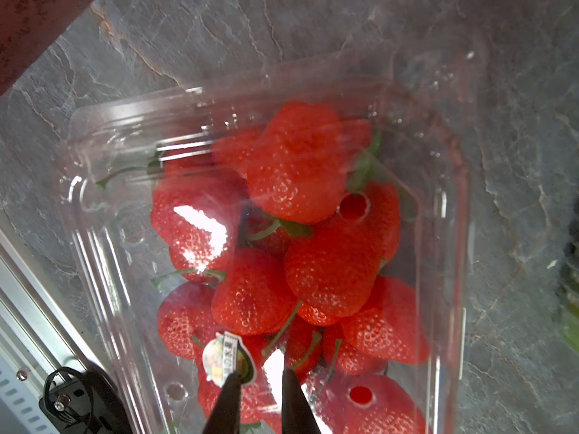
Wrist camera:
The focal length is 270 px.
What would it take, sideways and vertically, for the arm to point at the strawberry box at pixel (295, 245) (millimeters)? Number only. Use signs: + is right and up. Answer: (+14, +34)
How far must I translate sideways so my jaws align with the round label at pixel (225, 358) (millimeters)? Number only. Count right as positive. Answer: -13
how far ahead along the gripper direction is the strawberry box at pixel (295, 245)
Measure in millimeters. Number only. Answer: 36
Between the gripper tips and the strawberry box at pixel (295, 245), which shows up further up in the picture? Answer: the strawberry box at pixel (295, 245)
